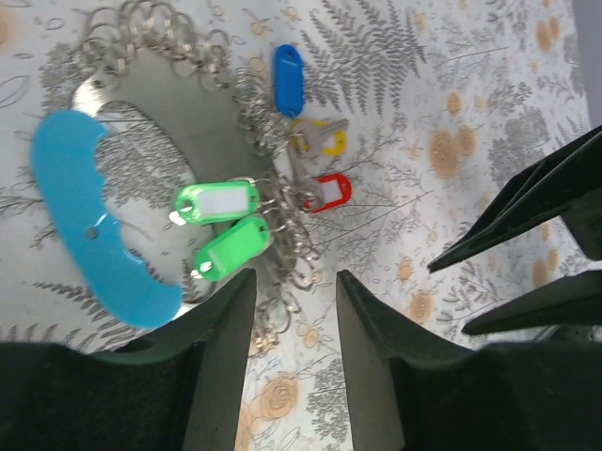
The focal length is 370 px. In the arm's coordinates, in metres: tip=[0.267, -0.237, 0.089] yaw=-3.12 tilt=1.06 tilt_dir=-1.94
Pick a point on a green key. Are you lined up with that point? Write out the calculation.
Green key: pixel (239, 244)
Going straight down, the gripper lands at: (218, 269)
Gap right in the picture ≈ 0.007 m
Gap up in the picture ≈ 0.015 m
Picture right, in the arm's axes = (cos(yaw), sin(yaw)) = (cos(-3.12), sin(-3.12)) = (-1.000, -0.022)
Picture up, in the arm's axes = (-sin(yaw), cos(yaw)) = (0.022, -1.000)
Move = gap right × picture right + gap up × picture up = 0.007 × (-1.000, -0.022) + 0.015 × (0.022, -1.000) = (-0.007, -0.015) m
Target = tip + move = (0.267, -0.237) + (-0.007, -0.015) = (0.260, -0.252) m
Length of the move = √((-0.007)² + (-0.015)²) = 0.017 m
Lined up (within 0.02 m)? 0.017 < 0.02, so yes
